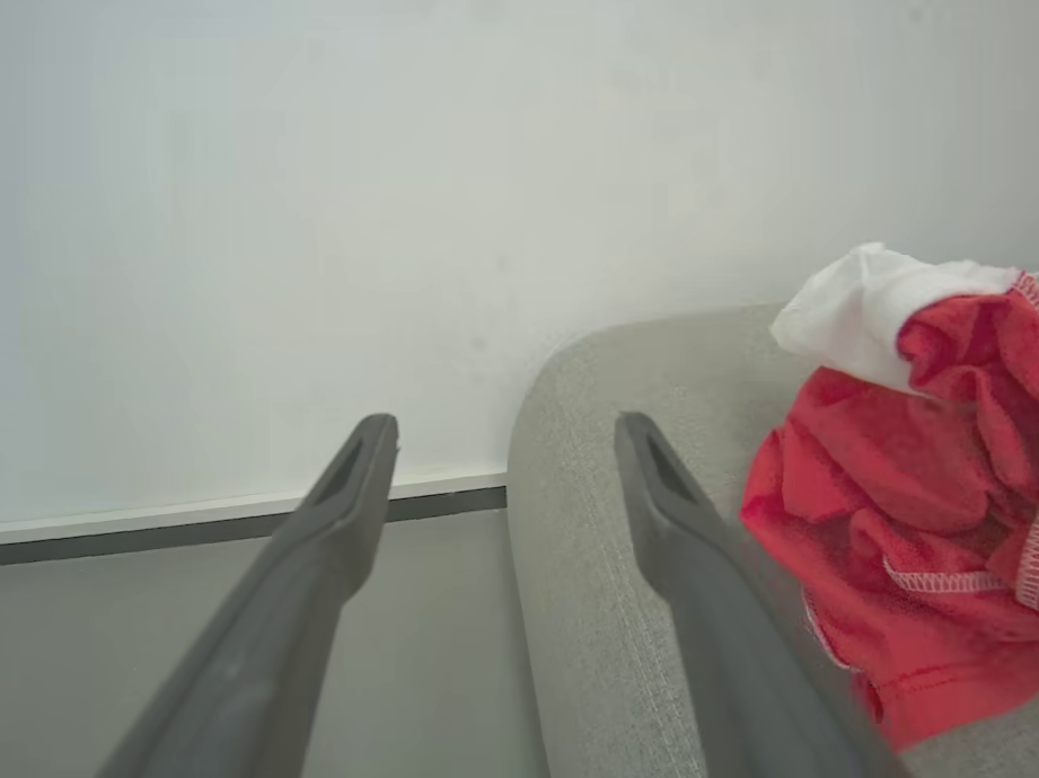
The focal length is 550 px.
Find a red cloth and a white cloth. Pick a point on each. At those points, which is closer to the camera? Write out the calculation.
Red cloth: at (998, 520), depth: about 17.4 cm
White cloth: at (837, 325), depth: about 21.4 cm
Compare the depths: 17.4 < 21.4
Answer: red cloth
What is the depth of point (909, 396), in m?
0.197
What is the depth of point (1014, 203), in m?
0.535
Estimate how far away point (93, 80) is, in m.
0.409
